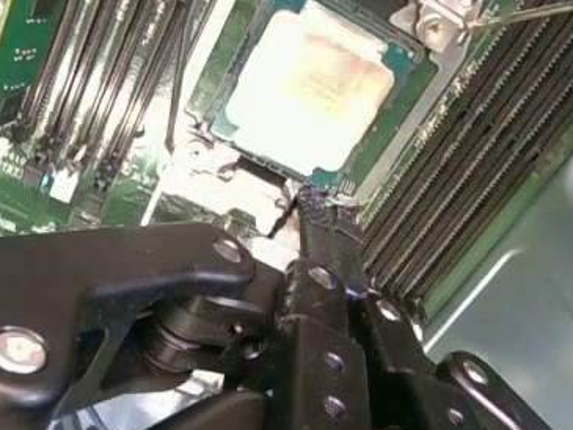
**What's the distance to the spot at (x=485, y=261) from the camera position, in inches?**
9.2 in, roughly.

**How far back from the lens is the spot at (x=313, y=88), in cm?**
It's 19.8 cm away.

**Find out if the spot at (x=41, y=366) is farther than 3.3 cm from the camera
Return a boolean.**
true

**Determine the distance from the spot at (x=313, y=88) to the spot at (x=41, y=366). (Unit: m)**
Best guess: 0.146 m.

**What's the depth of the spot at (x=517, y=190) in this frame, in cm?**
It's about 22.0 cm away.

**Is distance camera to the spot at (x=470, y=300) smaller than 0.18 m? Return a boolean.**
false

